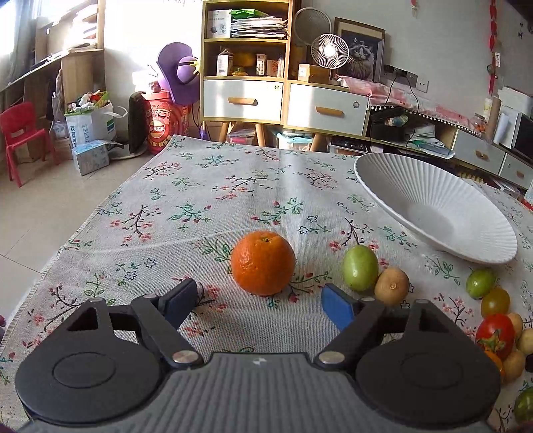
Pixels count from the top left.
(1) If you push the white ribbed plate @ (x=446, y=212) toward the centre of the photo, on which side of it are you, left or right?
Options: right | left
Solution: right
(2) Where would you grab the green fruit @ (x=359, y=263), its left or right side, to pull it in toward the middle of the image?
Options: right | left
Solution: left
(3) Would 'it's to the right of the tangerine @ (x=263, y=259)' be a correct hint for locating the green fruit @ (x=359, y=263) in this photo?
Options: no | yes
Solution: yes
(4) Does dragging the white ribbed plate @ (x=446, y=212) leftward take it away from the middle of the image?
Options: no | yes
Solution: no
